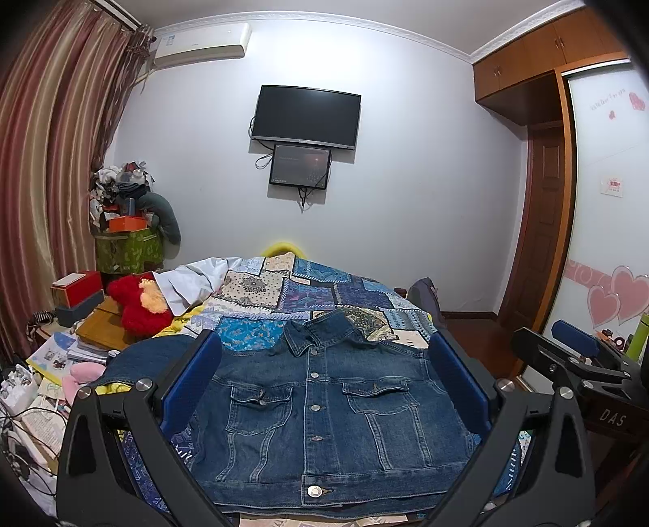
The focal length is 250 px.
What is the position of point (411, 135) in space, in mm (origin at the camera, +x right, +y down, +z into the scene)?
(684, -994, 1703)

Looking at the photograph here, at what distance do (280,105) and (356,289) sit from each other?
1416mm

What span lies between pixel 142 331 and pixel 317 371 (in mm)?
515

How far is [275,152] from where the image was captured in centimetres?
160.0

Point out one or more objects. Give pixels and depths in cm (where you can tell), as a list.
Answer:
- red plush toy [138,304]: 59.6 cm
- patchwork bedspread [308,292]: 97.5 cm
- wardrobe [608,202]
- dark blue denim jacket [324,410]: 38.2 cm
- white garment [194,284]: 83.8 cm

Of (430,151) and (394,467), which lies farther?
(430,151)

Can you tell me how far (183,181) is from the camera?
1.645 m

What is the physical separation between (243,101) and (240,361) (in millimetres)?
1806

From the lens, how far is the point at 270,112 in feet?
5.012

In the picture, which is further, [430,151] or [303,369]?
[430,151]

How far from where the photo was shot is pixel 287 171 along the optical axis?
1.642 meters

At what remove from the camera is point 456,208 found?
188.1 cm

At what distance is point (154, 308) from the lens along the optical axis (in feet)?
2.073

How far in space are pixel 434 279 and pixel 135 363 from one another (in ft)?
7.013

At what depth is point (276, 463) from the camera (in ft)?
0.813

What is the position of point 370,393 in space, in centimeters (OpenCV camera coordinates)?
(8.9, 25.8, 43.2)

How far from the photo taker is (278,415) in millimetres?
388
